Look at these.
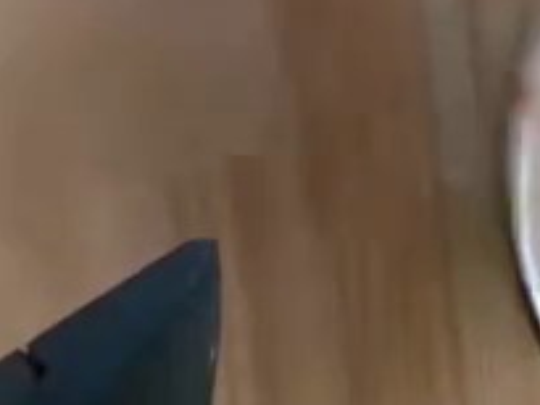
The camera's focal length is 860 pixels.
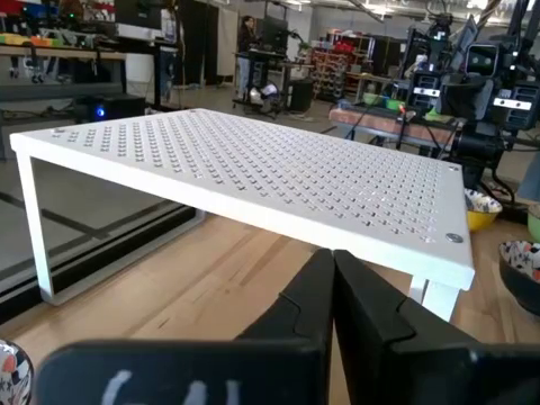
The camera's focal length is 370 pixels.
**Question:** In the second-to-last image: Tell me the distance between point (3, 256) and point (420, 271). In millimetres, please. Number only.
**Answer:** 85

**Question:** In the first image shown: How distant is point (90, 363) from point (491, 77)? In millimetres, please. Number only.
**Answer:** 135

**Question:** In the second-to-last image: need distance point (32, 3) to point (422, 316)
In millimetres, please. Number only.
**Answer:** 103

